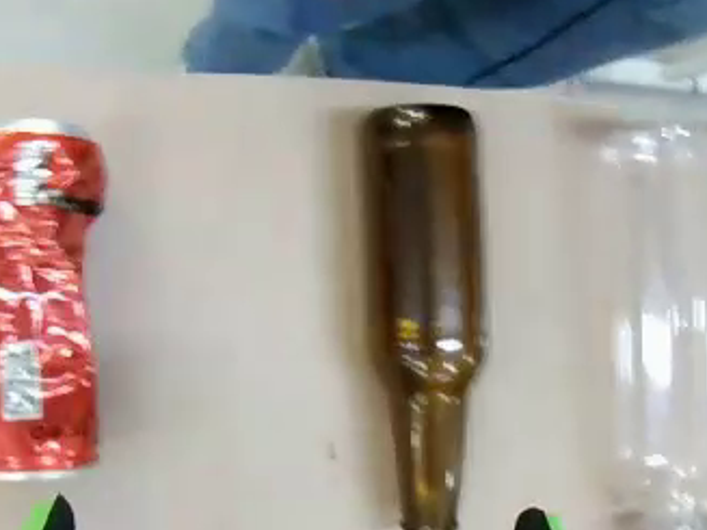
- line length the surface at x=3, y=371 to the surface at x=468, y=241 (m): 0.193
- camera-to-surface at x=468, y=241 distance (m): 0.331
- camera depth of the surface at x=204, y=396 (m): 0.331
- estimated depth of the surface at x=234, y=316 (m): 0.338
- far object the surface at x=692, y=459 vs the surface at x=3, y=371: surface at x=692, y=459
- depth at the surface at x=137, y=182 (m): 0.323
- the surface at x=703, y=74 distance from viewpoint (m): 1.683
- spatial distance the surface at x=137, y=182 to the surface at x=703, y=74 (m): 1.691
